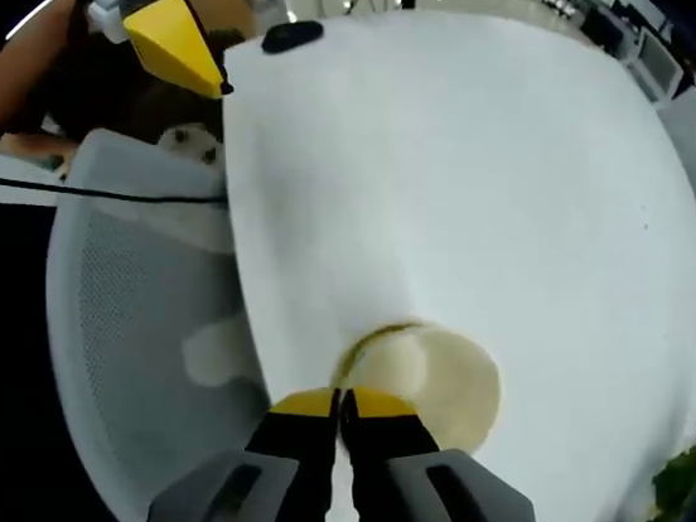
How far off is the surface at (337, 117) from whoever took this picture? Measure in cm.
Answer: ~27.1 cm
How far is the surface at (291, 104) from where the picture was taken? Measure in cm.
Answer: ~28.1 cm
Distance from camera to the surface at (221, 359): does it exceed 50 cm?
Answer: No
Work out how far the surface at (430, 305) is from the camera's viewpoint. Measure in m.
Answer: ~0.226 m
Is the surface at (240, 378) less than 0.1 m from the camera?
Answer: No
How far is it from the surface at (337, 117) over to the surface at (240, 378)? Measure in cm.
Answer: ~30.4 cm
